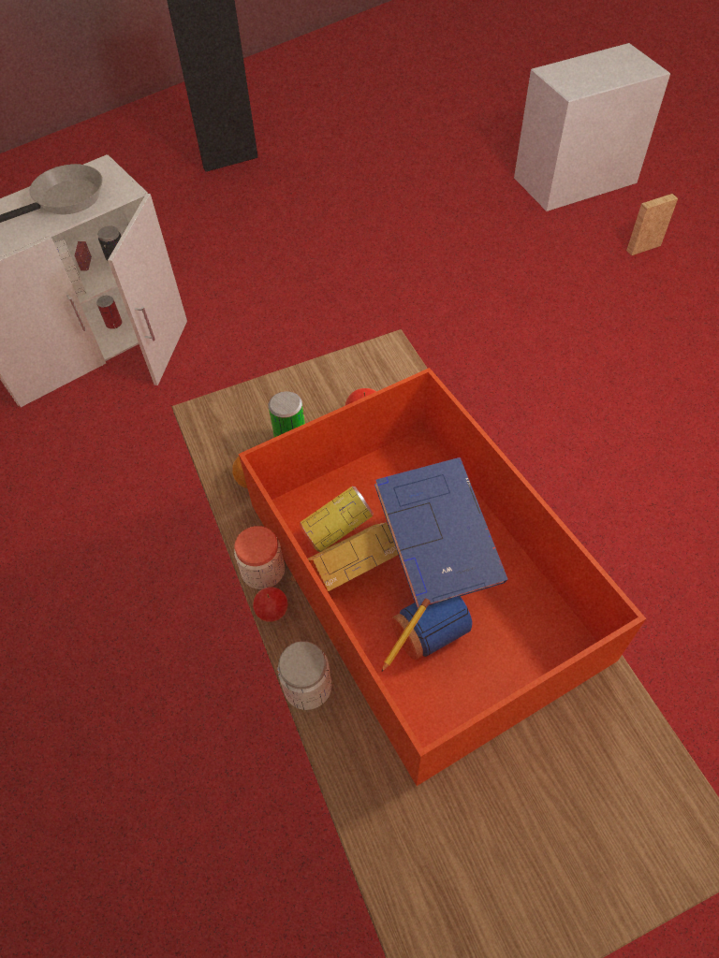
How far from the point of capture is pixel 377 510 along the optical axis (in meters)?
1.451

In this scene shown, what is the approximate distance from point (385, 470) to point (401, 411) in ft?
0.402

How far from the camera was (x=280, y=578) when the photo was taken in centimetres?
136.4

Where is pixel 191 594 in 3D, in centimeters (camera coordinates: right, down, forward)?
(-51.7, 35.6, 231.4)

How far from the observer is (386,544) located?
130.9 centimetres

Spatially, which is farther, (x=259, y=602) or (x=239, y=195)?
(x=239, y=195)

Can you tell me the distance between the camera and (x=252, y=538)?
131.1cm

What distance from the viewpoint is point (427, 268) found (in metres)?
3.153

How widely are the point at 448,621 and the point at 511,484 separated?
0.884 ft

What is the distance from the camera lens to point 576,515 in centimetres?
243.7

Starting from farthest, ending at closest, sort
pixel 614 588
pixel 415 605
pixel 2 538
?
pixel 2 538, pixel 415 605, pixel 614 588

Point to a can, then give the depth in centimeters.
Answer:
[336, 519], 132.6 centimeters

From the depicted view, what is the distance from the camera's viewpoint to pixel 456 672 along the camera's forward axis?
1263 mm

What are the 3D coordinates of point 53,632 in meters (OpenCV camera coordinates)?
(-0.916, 0.461, 2.253)

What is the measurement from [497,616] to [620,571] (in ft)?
3.765

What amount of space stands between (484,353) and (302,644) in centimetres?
191.7

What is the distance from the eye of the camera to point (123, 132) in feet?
12.514
